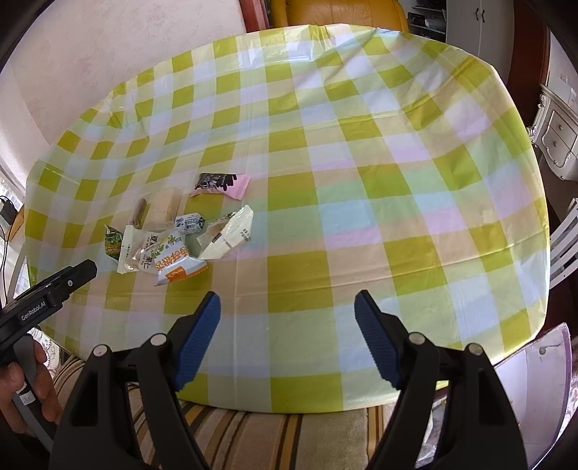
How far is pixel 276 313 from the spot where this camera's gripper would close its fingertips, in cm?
6.3

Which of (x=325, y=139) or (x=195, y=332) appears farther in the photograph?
(x=325, y=139)

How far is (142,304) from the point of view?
0.205m

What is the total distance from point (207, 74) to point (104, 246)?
42.9 centimetres

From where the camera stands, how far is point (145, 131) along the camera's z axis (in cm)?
40.4

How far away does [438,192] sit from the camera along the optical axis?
224mm

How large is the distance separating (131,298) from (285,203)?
0.718 feet

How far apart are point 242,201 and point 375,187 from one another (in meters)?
0.157

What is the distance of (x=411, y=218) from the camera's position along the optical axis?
0.698 ft

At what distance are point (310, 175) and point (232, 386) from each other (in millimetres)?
243

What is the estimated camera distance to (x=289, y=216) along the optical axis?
238mm

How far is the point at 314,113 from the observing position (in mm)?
336

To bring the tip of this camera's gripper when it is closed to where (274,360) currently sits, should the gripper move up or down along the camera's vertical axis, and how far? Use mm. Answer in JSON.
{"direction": "down", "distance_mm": 64}

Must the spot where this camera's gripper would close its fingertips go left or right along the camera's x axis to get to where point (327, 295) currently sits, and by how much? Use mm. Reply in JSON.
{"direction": "right", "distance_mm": 33}

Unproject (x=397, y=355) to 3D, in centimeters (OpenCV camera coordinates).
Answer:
(3.9, 4.2, 6.4)

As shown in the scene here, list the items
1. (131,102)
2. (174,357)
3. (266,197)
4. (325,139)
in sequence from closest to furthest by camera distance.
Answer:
(174,357)
(266,197)
(325,139)
(131,102)

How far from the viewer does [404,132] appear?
27.5 centimetres

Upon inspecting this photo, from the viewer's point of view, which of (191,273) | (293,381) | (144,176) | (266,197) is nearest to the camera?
(293,381)

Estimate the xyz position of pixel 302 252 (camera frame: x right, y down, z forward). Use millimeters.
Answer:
(14, 14, 212)

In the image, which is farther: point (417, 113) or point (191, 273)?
point (417, 113)

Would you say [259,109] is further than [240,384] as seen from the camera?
Yes

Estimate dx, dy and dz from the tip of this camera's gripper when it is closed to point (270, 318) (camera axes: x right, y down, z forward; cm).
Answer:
(-1.6, 3.2, 5.4)

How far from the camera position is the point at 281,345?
16.9cm

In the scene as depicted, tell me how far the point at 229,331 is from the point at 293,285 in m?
0.071

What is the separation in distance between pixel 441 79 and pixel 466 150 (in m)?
0.131

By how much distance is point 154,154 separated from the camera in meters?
0.376

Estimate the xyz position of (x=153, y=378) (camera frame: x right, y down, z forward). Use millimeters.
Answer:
(-43, 44, 50)
